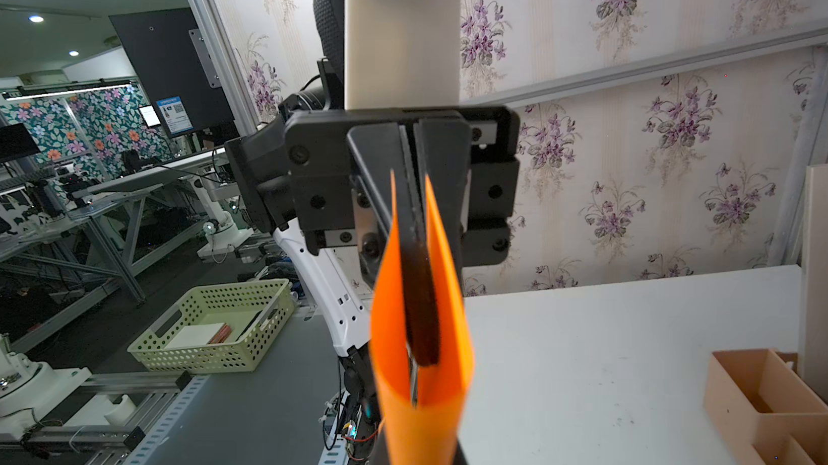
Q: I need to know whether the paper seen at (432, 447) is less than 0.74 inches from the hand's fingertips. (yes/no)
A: no
